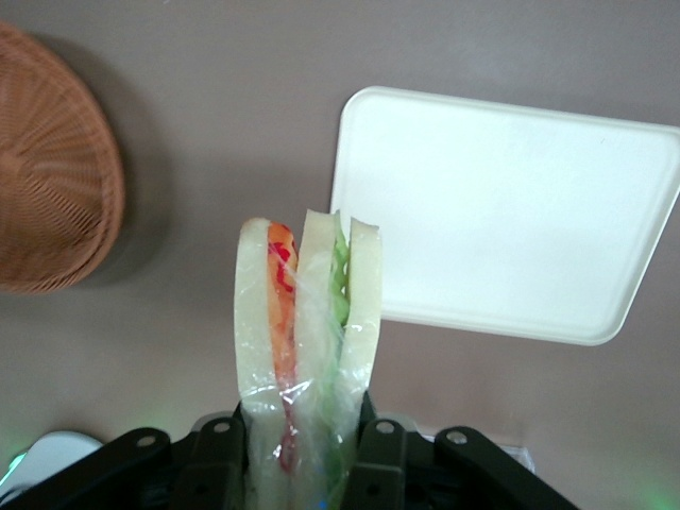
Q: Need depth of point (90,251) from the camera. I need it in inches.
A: Seen from the camera, point (90,251) lies at a depth of 18.0 in.
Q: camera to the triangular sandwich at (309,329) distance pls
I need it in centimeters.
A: The z-distance from the camera to the triangular sandwich at (309,329) is 12.5 cm.
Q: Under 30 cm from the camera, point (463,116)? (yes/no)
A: No
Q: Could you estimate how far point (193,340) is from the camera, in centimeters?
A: Point (193,340) is at a depth of 56.1 cm.
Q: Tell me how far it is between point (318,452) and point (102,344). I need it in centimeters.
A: The estimated distance from point (102,344) to point (318,452) is 56.3 cm.
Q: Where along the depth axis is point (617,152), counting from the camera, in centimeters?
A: From where the picture was taken, point (617,152) is about 44.6 cm away.
